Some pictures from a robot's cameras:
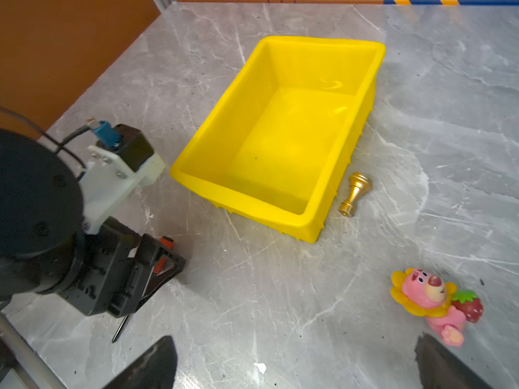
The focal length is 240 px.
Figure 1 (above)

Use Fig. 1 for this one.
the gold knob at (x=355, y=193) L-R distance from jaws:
Right 7.1 cm
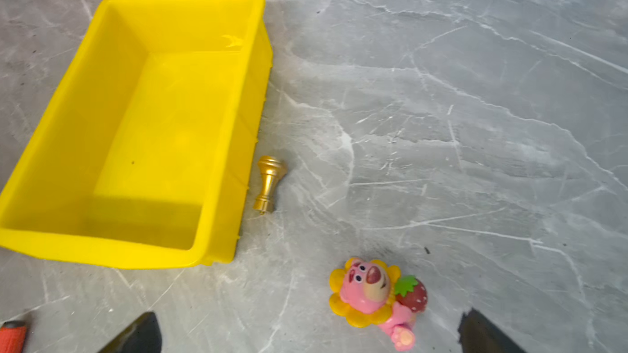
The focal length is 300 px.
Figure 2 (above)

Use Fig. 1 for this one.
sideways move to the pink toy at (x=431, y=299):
Right 11.3 cm
